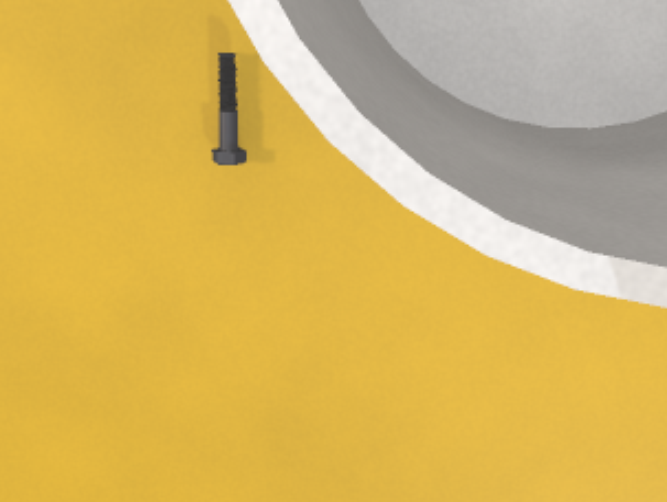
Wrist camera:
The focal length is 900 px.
Query: Depth comparison between the point at (366, 465) and the point at (447, 53): which is farther?
Result: The point at (366, 465)
Query: Please report the distance between the lens and the point at (258, 386). Use centimetres.
Result: 15.5 cm
Query: How far away does the bolt located at (227, 115) sit from the point where this was shot in centimetres?
Result: 13.9 cm
Query: Depth of the point at (102, 170) from the viewer in centimetres?
Result: 14.8 cm
Query: closest to cam between the point at (533, 64) and the point at (201, 467)?
Result: The point at (533, 64)
